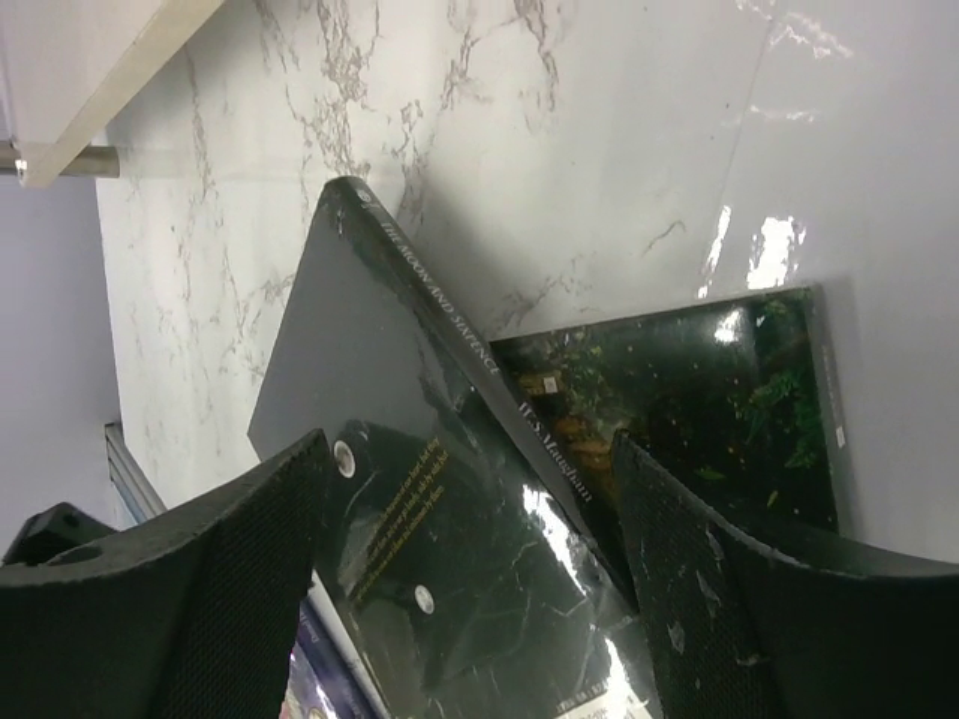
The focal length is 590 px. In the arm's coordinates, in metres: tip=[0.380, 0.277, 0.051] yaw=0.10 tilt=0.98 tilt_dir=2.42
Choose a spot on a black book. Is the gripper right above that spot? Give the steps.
Black book: at (481, 607)
Going straight down, the gripper lands at: (499, 432)
Offset right in the picture ≈ -0.007 m
Offset up in the picture ≈ -0.057 m
Picture right, in the arm's axes = (cos(yaw), sin(yaw)) = (cos(0.10), sin(0.10)) = (0.995, 0.100)
Picture up, in the arm's axes = (-sin(yaw), cos(yaw)) = (-0.100, 0.995)
Move = offset right × picture right + offset up × picture up = -0.007 × (0.995, 0.100) + (-0.057) × (-0.100, 0.995) = (-0.001, -0.057) m
New position = tip + move = (0.380, 0.277) + (-0.001, -0.057) = (0.379, 0.220) m
Length of the move = √((-0.001)² + (-0.057)²) = 0.057 m
Lined up (within 0.02 m)? 0.057 ≥ 0.02, so no
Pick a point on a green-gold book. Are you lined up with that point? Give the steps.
Green-gold book: at (721, 385)
Going straight down, the gripper lands at: (499, 432)
Offset right in the picture ≈ 0.052 m
Offset up in the picture ≈ 0.019 m
Picture right, in the arm's axes = (cos(yaw), sin(yaw)) = (cos(0.10), sin(0.10)) = (0.995, 0.100)
Picture up, in the arm's axes = (-sin(yaw), cos(yaw)) = (-0.100, 0.995)
Move = offset right × picture right + offset up × picture up = 0.052 × (0.995, 0.100) + 0.019 × (-0.100, 0.995) = (0.050, 0.024) m
New position = tip + move = (0.380, 0.277) + (0.050, 0.024) = (0.430, 0.301) m
Length of the move = √(0.050² + 0.024²) = 0.055 m
Lined up (within 0.02 m)? 0.055 ≥ 0.02, so no
